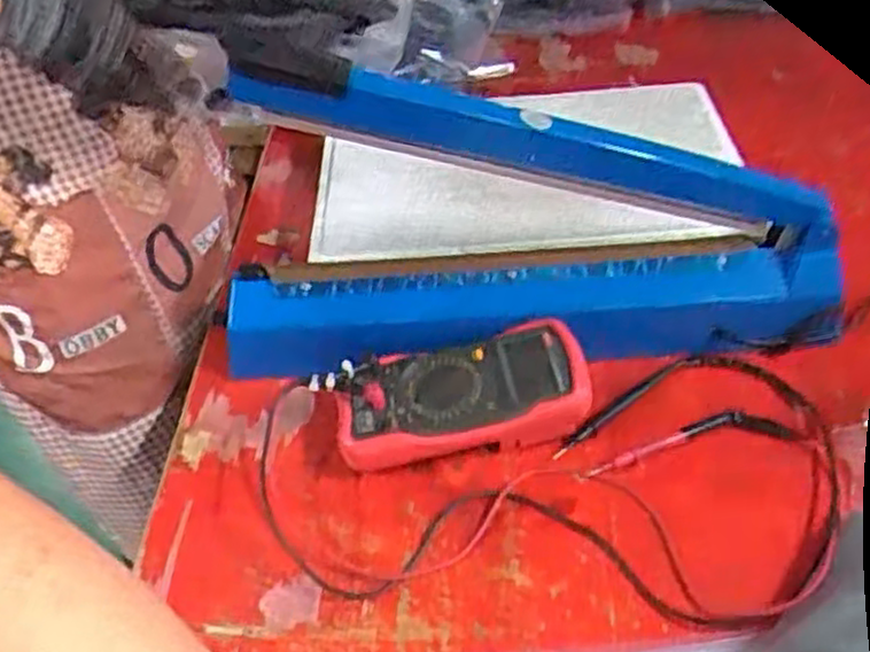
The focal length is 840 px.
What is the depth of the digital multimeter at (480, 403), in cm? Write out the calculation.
Opposite edges: (337, 427), (589, 370)
Real size ≈ 20.6 cm
Size in pixels = √((589 − 337)² + (427 − 370)²) = 258 px
Depth = focal length × real size ÷ size in pixels = 840 × 20.6 ÷ 258 = 67.1 cm
